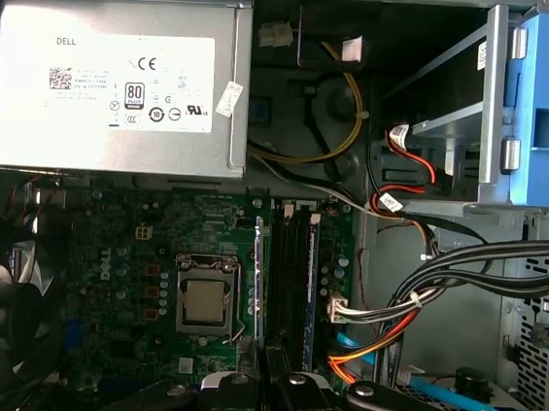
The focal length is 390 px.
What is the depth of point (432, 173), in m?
0.24
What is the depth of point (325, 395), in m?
0.10
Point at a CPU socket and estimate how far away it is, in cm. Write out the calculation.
Position in the image: (206, 276)
Edges: (208, 255), (208, 335)
Size in the image = 335 - 255 = 80 px
True size ≈ 6.6 cm
Depth = focal length · true size / size in the image = 390 · 6.6 / 80 = 32.2 cm
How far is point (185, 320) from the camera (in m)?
0.32
